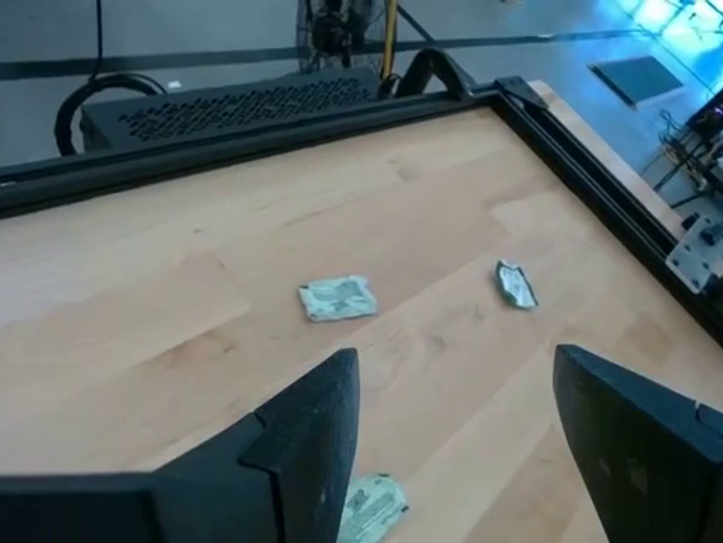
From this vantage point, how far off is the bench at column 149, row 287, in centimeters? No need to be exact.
30
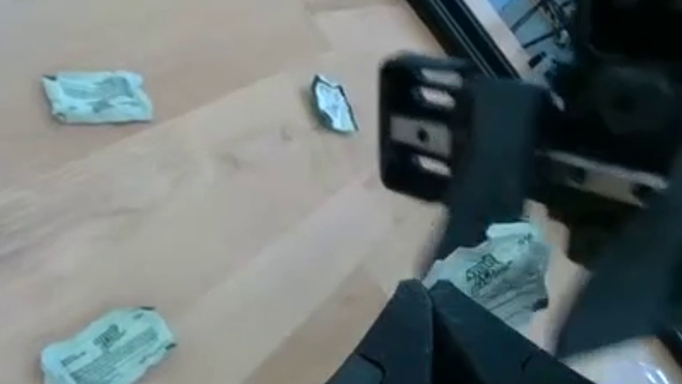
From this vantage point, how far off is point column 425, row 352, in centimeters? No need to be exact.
7
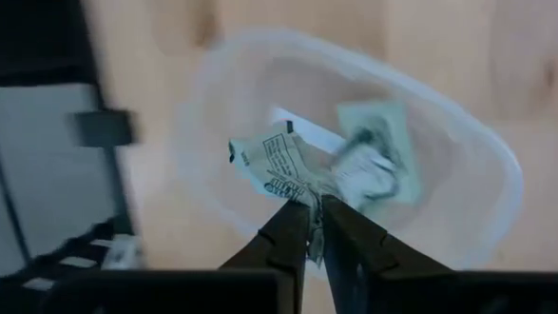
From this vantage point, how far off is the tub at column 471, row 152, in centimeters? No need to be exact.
16
